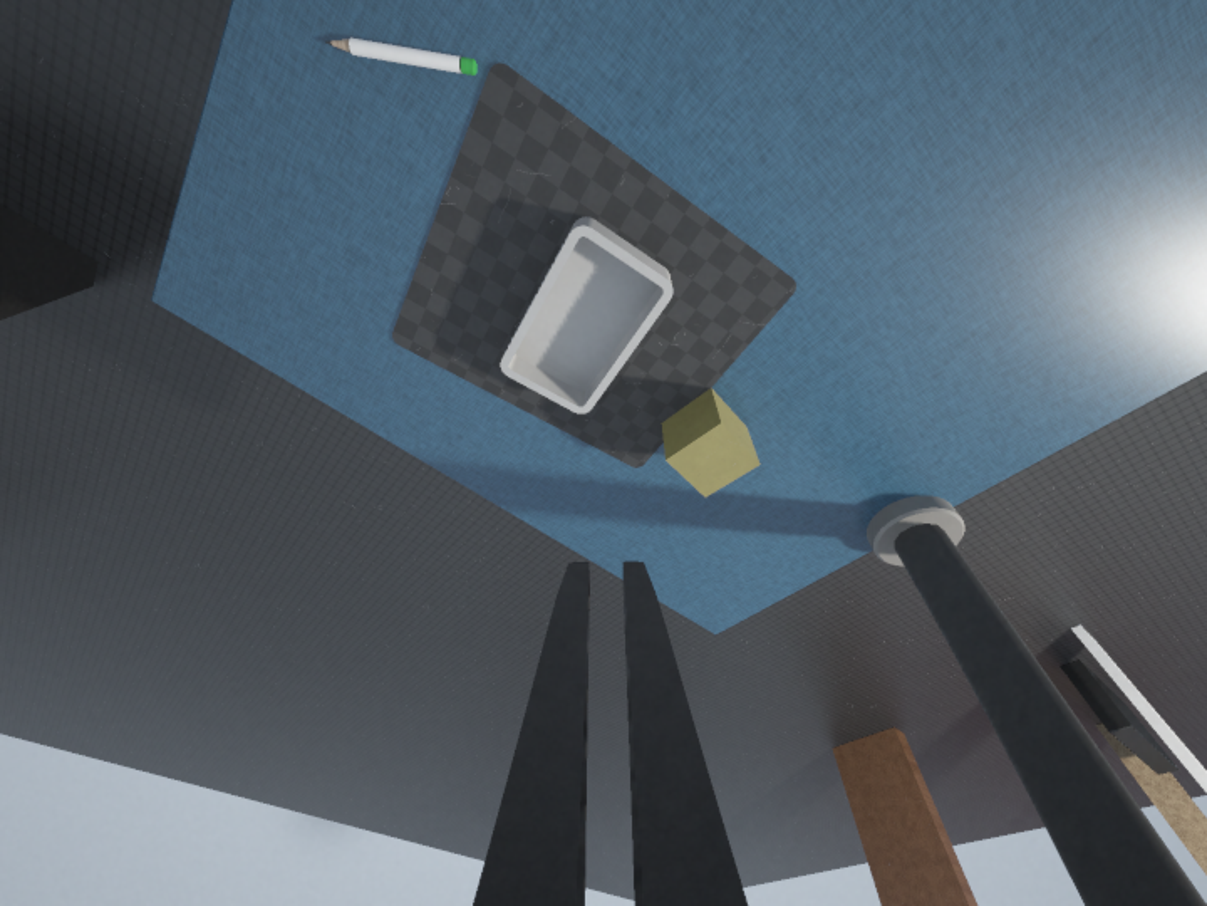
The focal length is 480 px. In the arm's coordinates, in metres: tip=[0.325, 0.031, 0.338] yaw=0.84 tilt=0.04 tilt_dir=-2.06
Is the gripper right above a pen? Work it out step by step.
Pen: at (406, 56)
Spot straight below the gripper: (620, 248)
Offset right in the image ≈ -0.132 m
Offset up in the image ≈ 0.107 m
Image right, in the arm's axes = (cos(yaw), sin(yaw)) = (cos(0.84), sin(0.84)) = (0.667, 0.745)
Image up, in the arm's axes = (-sin(yaw), cos(yaw)) = (-0.745, 0.667)
Move = offset right * image right + offset up * image up = -0.132 * (0.667, 0.745) + 0.107 * (-0.745, 0.667) = (-0.168, -0.027) m
Target = tip + move = (0.325, 0.031) + (-0.168, -0.027) = (0.157, 0.004) m
Length of the move = sqrt((-0.168)^2 + (-0.027)^2) = 0.170 m
Lined up (within 0.02 m)? 0.170 >= 0.02, so no
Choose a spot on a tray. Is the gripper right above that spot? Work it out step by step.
Tray: at (587, 317)
Spot straight below the gripper: (620, 248)
Offset right in the image ≈ -0.027 m
Offset up in the image ≈ -0.062 m
Image right, in the arm's axes = (cos(yaw), sin(yaw)) = (cos(0.84), sin(0.84)) = (0.667, 0.745)
Image up, in the arm's axes = (-sin(yaw), cos(yaw)) = (-0.745, 0.667)
Move = offset right * image right + offset up * image up = -0.027 * (0.667, 0.745) + (-0.062) * (-0.745, 0.667) = (0.028, -0.061) m
Target = tip + move = (0.325, 0.031) + (0.028, -0.061) = (0.353, -0.030) m
Length of the move = sqrt(0.028^2 + (-0.061)^2) = 0.067 m
Lined up (within 0.02 m)? 0.067 >= 0.02, so no
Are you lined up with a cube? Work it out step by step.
Cube: at (708, 443)
Spot straight below the gripper: (620, 248)
Offset right in the image ≈ 0.075 m
Offset up in the image ≈ -0.149 m
Image right, in the arm's axes = (cos(yaw), sin(yaw)) = (cos(0.84), sin(0.84)) = (0.667, 0.745)
Image up, in the arm's axes = (-sin(yaw), cos(yaw)) = (-0.745, 0.667)
Move = offset right * image right + offset up * image up = 0.075 * (0.667, 0.745) + (-0.149) * (-0.745, 0.667) = (0.161, -0.044) m
Target = tip + move = (0.325, 0.031) + (0.161, -0.044) = (0.486, -0.013) m
Length of the move = sqrt(0.161^2 + (-0.044)^2) = 0.167 m
Lined up (within 0.02 m)? 0.167 >= 0.02, so no
